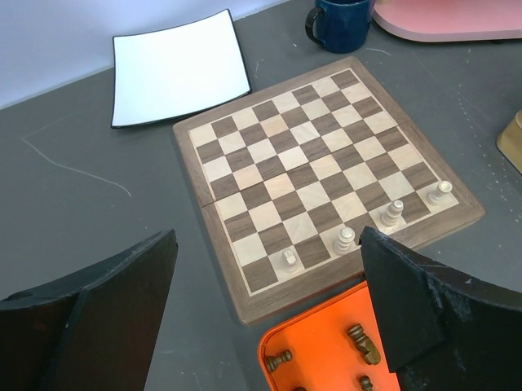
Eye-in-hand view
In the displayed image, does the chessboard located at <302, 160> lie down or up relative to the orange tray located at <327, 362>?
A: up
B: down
A
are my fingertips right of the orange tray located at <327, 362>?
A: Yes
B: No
B
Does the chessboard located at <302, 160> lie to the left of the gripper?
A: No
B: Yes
A
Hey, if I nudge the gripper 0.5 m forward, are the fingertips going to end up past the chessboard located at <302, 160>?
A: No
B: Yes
B
